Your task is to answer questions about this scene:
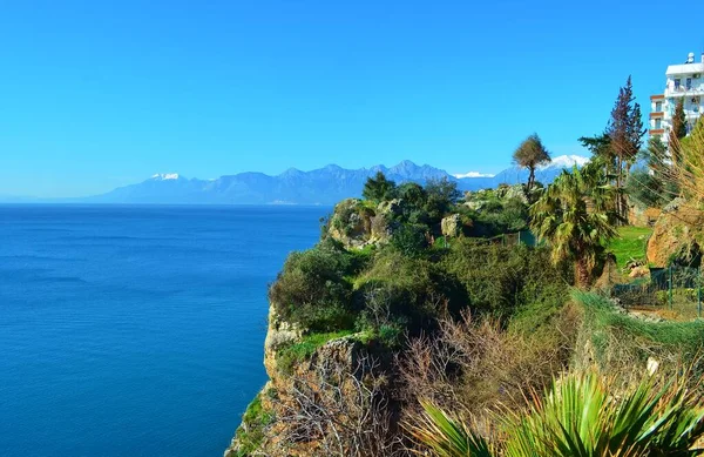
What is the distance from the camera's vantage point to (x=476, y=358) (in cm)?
1588

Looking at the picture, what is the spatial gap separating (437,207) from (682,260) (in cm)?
1454

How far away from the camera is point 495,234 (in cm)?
3066

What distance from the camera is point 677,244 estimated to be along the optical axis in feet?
63.0

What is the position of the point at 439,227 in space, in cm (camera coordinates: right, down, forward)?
(465, -6, 3012)

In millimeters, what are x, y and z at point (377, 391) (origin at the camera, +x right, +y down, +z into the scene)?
(722, 4667, 16203)

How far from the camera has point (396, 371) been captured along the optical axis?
17406mm

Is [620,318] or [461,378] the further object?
[461,378]

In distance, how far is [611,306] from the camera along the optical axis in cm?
1369

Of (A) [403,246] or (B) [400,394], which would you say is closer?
(B) [400,394]

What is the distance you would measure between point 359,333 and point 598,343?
7.54 metres

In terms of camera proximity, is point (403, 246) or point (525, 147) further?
point (525, 147)

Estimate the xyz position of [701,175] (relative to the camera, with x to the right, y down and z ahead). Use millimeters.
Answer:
(5375, -813, 8719)

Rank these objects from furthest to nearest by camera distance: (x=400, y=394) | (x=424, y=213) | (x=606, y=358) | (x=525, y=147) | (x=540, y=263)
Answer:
(x=525, y=147), (x=424, y=213), (x=540, y=263), (x=400, y=394), (x=606, y=358)

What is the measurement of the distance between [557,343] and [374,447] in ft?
24.1

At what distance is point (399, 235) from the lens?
24.5m

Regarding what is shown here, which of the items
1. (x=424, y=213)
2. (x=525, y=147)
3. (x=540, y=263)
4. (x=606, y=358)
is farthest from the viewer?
(x=525, y=147)

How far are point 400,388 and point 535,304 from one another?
24.2 feet

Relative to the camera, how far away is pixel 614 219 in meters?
17.8

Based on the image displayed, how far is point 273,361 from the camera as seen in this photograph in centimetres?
1812

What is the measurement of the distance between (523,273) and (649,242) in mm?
4709

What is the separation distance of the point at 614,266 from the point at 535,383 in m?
7.76

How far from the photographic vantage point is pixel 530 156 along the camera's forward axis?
41.7 meters
